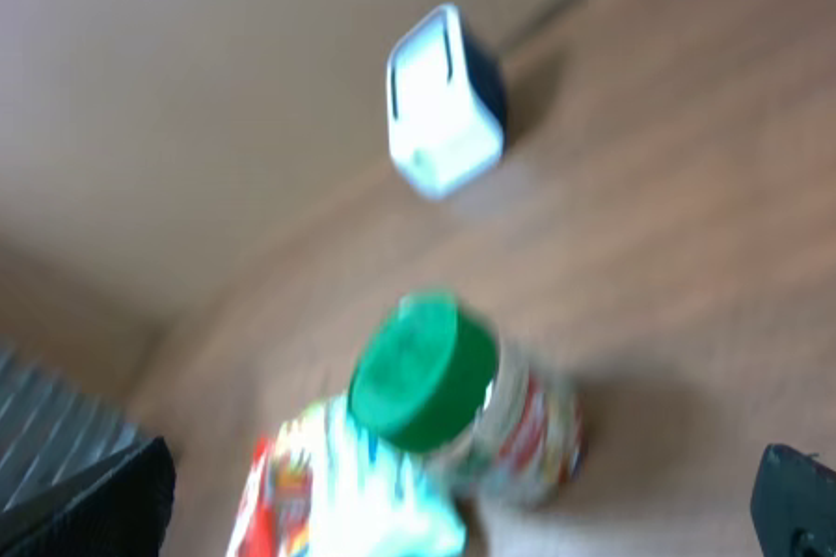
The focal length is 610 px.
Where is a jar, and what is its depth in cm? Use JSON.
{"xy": [455, 393], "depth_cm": 21.8}
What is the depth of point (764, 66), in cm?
31.9
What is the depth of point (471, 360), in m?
0.222
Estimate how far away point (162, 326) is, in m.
1.022
